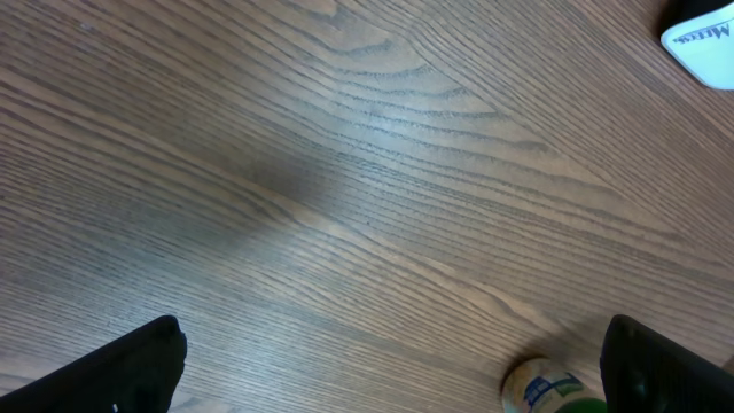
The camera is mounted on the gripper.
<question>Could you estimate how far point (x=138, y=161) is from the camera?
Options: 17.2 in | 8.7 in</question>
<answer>8.7 in</answer>
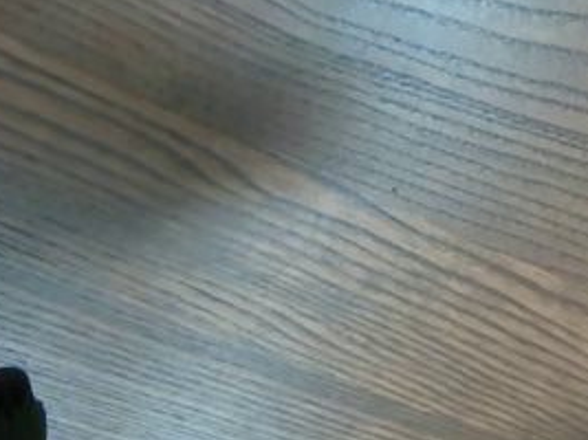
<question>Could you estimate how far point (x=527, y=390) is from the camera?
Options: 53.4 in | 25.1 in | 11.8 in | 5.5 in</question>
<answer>11.8 in</answer>
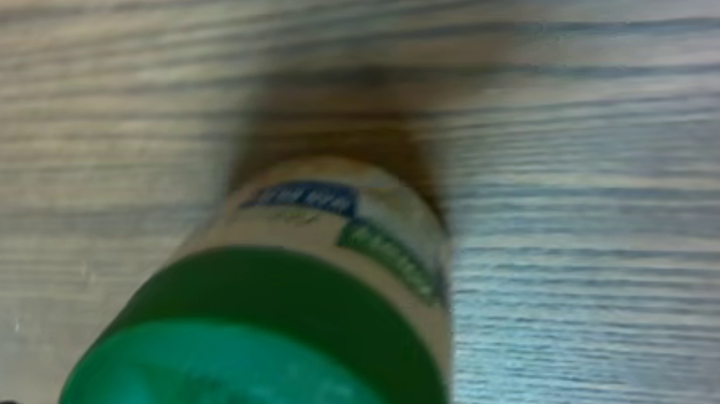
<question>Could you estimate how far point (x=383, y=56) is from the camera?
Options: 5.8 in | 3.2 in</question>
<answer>5.8 in</answer>
